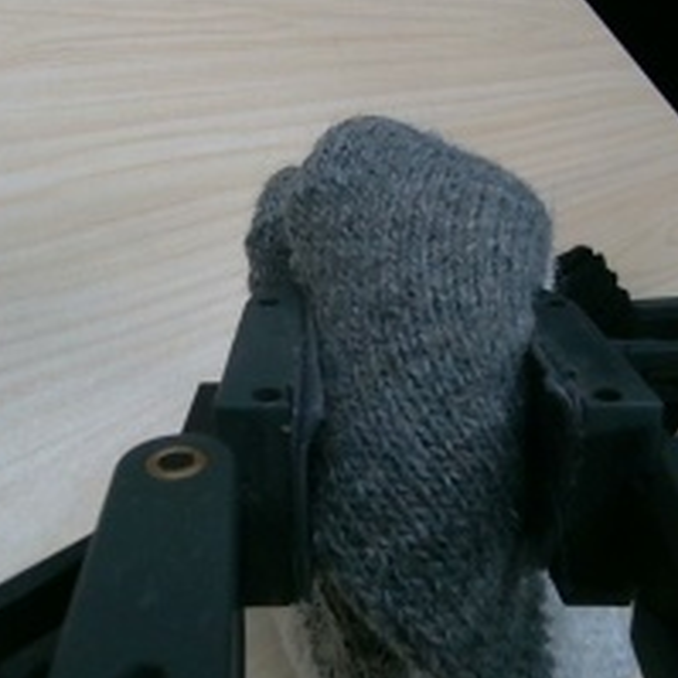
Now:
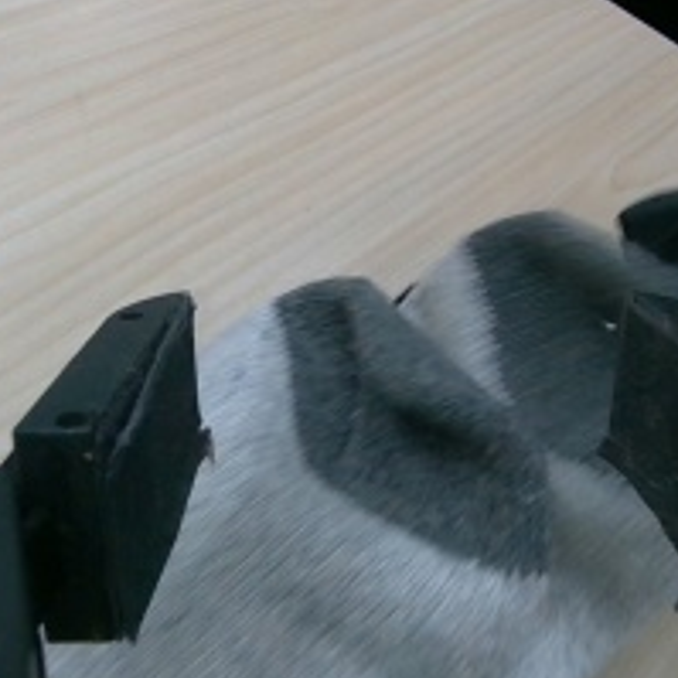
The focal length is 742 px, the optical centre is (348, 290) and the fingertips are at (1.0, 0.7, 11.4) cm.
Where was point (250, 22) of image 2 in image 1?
[446, 29]
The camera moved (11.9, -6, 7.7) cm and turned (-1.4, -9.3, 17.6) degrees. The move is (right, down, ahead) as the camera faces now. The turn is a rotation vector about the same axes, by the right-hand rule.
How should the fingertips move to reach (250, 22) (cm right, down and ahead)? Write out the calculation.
Match in image 1: (446, 29)
Lens distortion: small
Without the rotation = (446, 29) rotated by (1.4, 9.3, -17.6) degrees = (481, -35)
Disparity in x = 481 - 250 = 231 px
Pixels from centre = 481 - 348 = 133 px
Depth = (focal length * move right - pixels from centre * move ahead) / disparity = (742 * 11.9 - 133 * 7.7) / 231 = (8829.8 - 1024.1) / 231 = 7805.7 / 231 = 33.8 cm
Right of the camera = (x - centre x) * depth / focal length = (250 - 348) * 33.8 / 742 = -4.5 cm
Down from the camera = (y - centre y) * depth / focal length = (22 - 290) * 33.8 / 742 = -12.2 cm
Offset = (right, down, depth) - fingertips = (-4.5, -12.2, 33.8) - (1.0, 0.7, 11.4) = (-5.5, -12.9, 22.4) cm
Between the fingers? no
